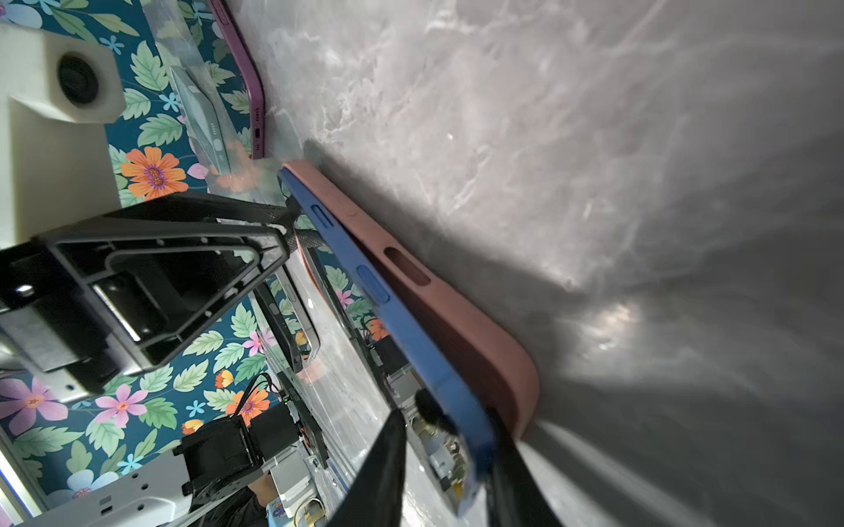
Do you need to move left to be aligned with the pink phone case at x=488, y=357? nope
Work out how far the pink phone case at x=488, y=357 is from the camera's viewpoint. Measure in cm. approximately 7.9 centimeters
